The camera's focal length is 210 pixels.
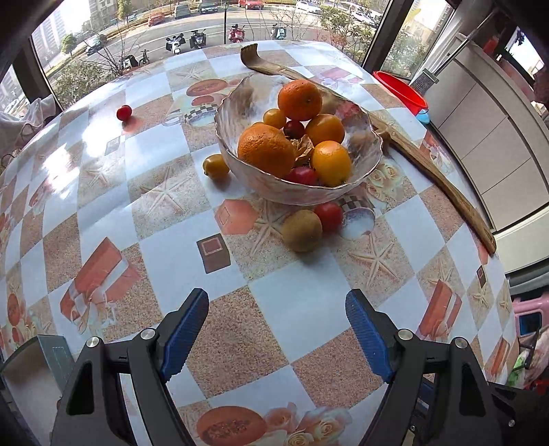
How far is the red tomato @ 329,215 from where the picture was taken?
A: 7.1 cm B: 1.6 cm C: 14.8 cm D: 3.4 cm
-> C
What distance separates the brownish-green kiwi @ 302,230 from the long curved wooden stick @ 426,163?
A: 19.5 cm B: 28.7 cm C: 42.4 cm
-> A
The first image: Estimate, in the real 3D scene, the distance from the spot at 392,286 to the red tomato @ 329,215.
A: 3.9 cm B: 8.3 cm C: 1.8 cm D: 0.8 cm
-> B
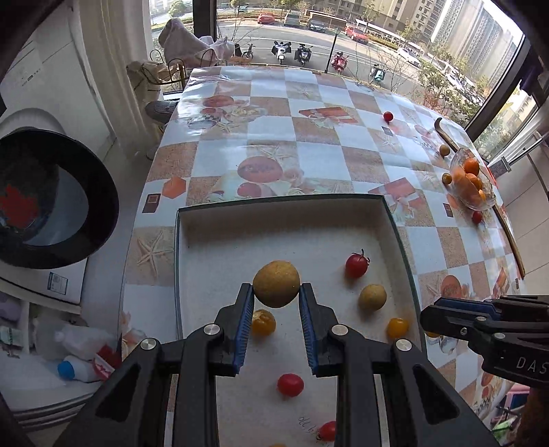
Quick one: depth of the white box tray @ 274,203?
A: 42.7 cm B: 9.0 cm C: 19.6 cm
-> C
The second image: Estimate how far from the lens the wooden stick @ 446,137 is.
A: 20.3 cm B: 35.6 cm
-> B
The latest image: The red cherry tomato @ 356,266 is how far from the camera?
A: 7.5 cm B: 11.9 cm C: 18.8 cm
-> C
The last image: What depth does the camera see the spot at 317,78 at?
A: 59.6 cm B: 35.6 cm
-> B
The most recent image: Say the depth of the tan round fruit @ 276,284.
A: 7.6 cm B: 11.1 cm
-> B
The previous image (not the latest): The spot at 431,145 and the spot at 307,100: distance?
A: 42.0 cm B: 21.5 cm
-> B
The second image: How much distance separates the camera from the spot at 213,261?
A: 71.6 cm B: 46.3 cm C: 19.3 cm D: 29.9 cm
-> C
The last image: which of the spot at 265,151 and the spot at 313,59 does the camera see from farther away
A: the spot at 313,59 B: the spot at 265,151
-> A
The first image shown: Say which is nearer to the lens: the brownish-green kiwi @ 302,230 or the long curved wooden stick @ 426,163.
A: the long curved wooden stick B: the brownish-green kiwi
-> B
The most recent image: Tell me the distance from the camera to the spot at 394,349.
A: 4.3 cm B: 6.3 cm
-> B
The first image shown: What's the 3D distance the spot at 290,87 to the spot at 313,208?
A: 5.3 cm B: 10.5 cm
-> B
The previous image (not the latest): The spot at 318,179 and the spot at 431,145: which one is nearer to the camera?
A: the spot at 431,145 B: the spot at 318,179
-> B
